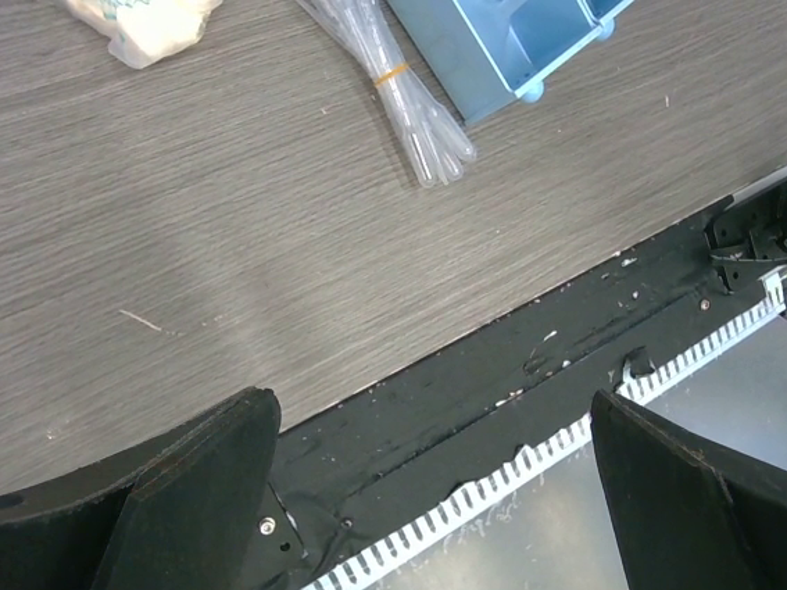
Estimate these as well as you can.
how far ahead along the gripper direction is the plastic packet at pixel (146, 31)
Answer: 21.8 cm
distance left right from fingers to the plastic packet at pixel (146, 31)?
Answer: 14.9 cm to the left
